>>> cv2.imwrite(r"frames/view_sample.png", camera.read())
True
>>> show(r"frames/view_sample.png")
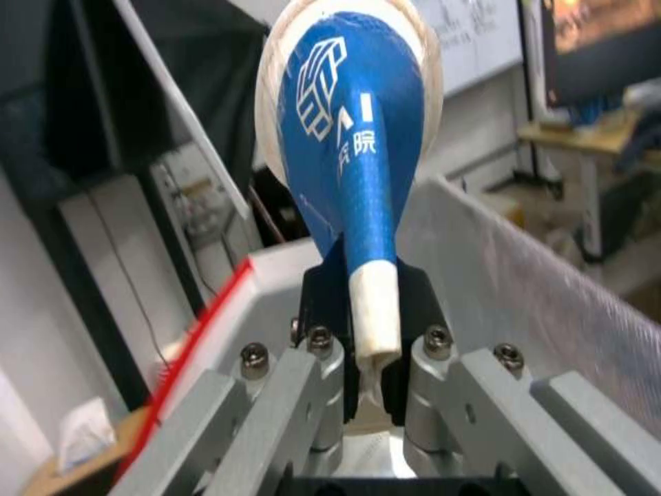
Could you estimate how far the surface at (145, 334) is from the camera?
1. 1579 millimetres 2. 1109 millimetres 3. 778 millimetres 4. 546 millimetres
3
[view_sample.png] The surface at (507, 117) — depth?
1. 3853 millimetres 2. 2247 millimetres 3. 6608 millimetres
2
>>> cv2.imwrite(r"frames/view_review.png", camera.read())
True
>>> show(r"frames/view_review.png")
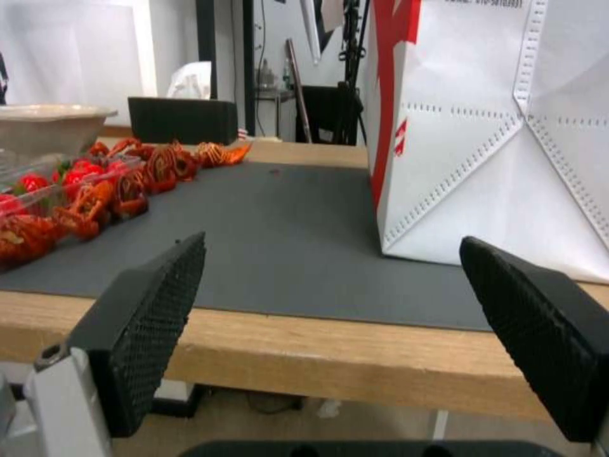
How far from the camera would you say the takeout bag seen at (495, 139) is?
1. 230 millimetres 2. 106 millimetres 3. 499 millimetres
1
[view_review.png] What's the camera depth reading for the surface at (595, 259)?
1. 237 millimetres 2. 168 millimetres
1
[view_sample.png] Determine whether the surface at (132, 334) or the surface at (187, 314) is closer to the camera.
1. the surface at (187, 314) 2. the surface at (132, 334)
2
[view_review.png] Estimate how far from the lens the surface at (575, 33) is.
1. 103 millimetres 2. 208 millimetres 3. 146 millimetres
2
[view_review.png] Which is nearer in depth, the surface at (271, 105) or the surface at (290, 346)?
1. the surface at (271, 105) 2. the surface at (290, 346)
2
